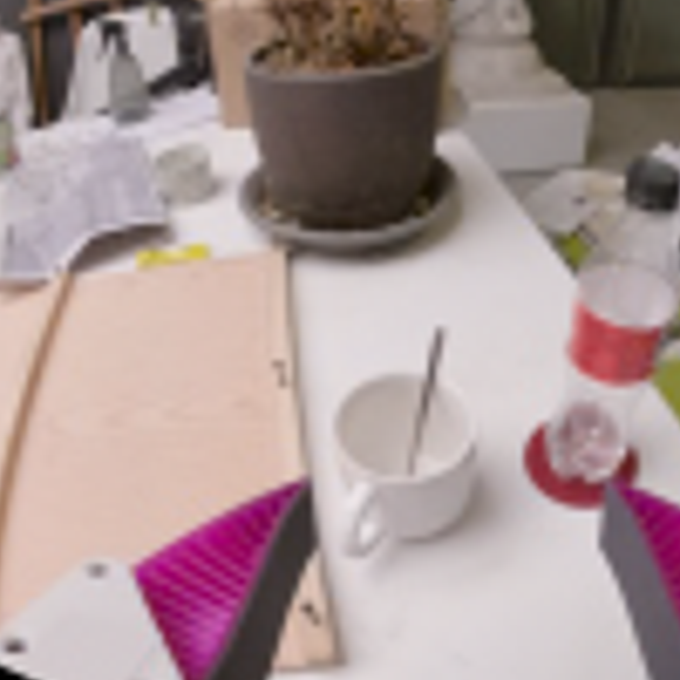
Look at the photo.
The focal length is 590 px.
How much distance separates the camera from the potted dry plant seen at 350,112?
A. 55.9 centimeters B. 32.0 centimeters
A.
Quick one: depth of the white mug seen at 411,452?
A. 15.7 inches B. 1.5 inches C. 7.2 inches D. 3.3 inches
A.
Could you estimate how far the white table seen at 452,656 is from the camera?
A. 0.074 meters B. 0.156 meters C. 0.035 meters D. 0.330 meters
D.
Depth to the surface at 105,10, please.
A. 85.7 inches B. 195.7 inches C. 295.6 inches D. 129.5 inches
A.
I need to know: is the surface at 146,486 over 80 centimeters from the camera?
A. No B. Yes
A.
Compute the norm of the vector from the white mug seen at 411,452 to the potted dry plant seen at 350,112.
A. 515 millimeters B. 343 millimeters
B.
